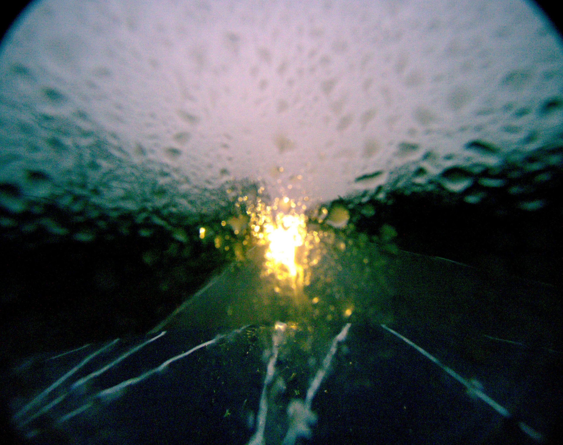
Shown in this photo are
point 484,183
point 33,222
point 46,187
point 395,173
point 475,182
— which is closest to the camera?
point 33,222

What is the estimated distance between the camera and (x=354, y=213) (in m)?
32.5

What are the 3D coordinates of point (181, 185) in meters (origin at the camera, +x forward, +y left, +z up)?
(44.71, 22.96, 8.88)

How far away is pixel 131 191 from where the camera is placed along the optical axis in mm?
36634

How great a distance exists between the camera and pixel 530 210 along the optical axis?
915cm

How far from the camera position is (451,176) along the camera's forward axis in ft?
47.5

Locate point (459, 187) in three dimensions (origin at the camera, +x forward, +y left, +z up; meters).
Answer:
(12.19, -10.93, 2.31)

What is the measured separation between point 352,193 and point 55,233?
46.2 metres

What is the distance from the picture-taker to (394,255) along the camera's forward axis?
9318 millimetres

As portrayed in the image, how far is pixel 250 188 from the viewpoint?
67256 mm

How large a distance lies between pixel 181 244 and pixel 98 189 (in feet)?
91.6

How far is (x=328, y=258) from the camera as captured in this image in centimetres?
883

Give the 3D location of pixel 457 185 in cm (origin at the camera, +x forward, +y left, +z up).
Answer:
(1220, -1082, 244)

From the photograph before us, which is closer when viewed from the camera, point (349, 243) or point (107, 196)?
point (349, 243)

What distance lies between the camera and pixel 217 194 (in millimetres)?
55499

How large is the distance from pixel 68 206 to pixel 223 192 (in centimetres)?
3485

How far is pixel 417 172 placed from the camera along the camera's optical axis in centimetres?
1993

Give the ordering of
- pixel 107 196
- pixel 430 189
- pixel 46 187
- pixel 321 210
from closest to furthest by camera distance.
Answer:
pixel 430 189, pixel 107 196, pixel 46 187, pixel 321 210

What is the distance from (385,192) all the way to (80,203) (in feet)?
136

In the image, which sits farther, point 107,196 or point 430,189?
point 107,196

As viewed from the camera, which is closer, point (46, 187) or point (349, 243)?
point (349, 243)

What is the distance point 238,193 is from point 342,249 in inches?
2127

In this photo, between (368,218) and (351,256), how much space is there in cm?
1734
